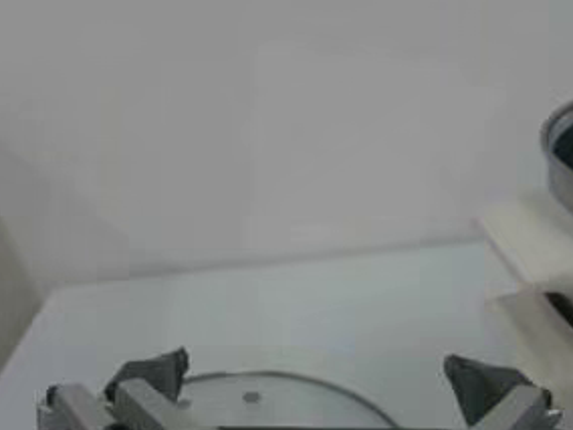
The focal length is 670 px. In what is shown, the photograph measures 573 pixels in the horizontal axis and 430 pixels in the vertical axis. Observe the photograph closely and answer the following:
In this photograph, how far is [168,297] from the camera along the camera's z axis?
67.7cm

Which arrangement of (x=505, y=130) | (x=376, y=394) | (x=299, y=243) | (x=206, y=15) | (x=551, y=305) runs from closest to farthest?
1. (x=551, y=305)
2. (x=376, y=394)
3. (x=206, y=15)
4. (x=505, y=130)
5. (x=299, y=243)

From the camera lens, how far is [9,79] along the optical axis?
2.121ft

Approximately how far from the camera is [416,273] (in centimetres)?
66.1

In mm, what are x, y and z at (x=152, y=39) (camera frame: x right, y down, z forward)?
(-128, -167, 631)

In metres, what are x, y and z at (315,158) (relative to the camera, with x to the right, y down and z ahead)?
(0.030, -0.058, 0.679)

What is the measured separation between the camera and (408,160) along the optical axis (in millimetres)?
680

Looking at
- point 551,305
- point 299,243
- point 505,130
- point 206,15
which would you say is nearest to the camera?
point 551,305

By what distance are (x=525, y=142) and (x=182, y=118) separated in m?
0.348

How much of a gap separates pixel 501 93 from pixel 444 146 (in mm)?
75

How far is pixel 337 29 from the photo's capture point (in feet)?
2.056

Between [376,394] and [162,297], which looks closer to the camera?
[376,394]

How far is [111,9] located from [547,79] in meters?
0.425

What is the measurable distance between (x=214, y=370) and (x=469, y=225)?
318 millimetres

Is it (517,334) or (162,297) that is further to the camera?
(162,297)

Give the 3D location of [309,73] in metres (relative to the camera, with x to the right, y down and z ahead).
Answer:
(0.023, -0.137, 0.644)

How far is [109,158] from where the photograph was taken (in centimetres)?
68.0

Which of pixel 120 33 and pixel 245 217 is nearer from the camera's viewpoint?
pixel 120 33

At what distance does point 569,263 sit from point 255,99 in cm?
42.9

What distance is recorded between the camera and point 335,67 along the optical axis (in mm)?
641

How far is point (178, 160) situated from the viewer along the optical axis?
2.234 feet

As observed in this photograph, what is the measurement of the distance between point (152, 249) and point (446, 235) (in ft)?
1.044

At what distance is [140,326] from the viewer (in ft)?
2.085
